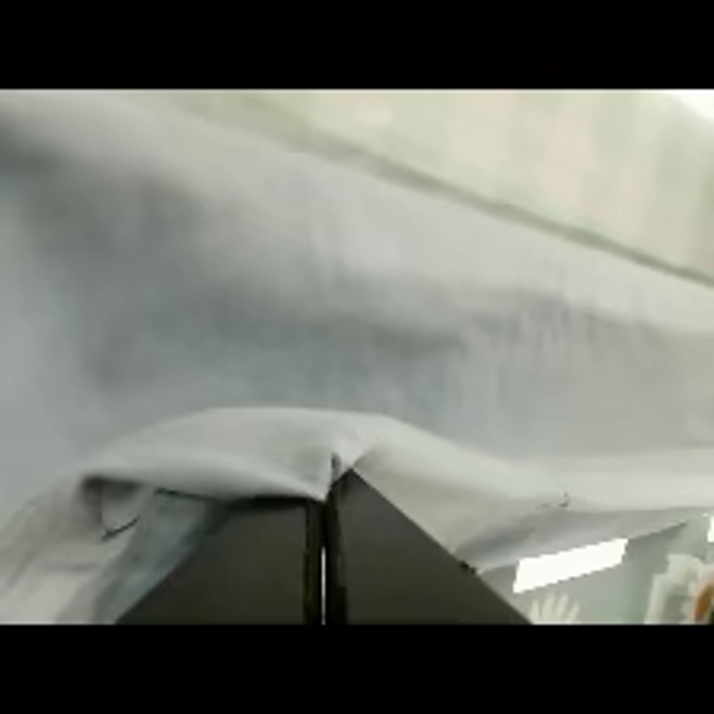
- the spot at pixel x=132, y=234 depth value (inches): 10
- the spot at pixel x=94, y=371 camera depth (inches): 10
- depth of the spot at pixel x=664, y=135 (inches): 18
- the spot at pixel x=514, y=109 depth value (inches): 14
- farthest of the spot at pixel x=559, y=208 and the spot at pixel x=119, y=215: spot at pixel x=559, y=208
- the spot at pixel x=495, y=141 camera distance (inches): 14
